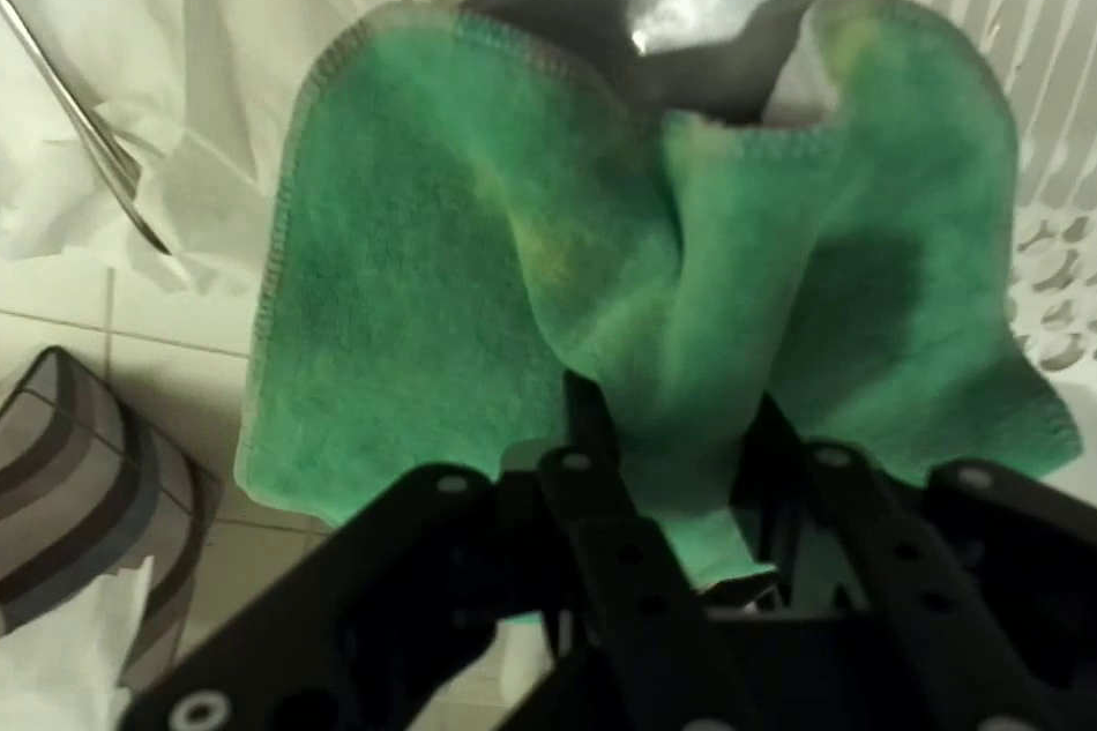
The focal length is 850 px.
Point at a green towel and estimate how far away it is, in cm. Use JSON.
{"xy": [532, 232], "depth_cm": 14.0}
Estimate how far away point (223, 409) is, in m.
0.43
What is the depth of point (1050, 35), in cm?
33.4
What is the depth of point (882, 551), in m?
0.10
